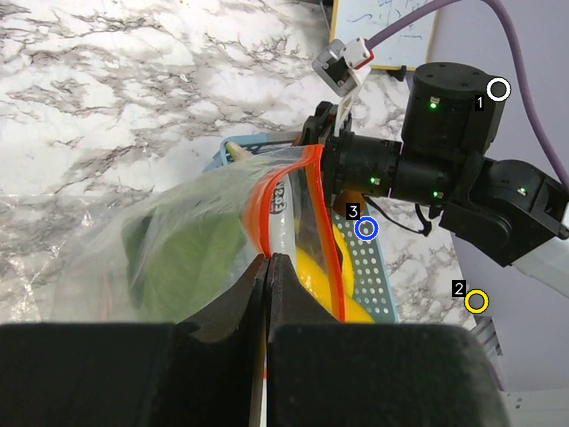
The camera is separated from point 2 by 80 cm.
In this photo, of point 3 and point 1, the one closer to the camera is point 1.
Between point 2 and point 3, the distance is 47 cm.
